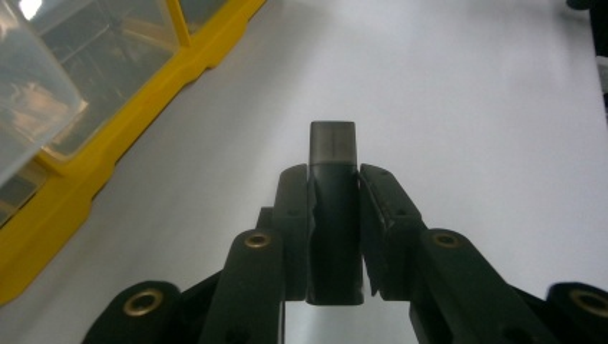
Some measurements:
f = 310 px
Measured from the camera, the small block located at x=331, y=146 is 9.3 cm away.
The point at x=191, y=128 is at a depth of 22.1 cm.
Out of the point at x=443, y=88 and the point at x=547, y=171, closest to the camera is the point at x=547, y=171.
Looking through the camera, the point at x=346, y=115 is about 23.6 cm away.
Measured in 3D, the distance from the point at x=346, y=115 to the small block located at x=331, y=146 is 15.0 cm.
Judging by eye, the point at x=549, y=27 is 30.9 cm from the camera.
The 3D distance between the point at x=438, y=172 and the point at x=552, y=55 comes to 19.1 cm.
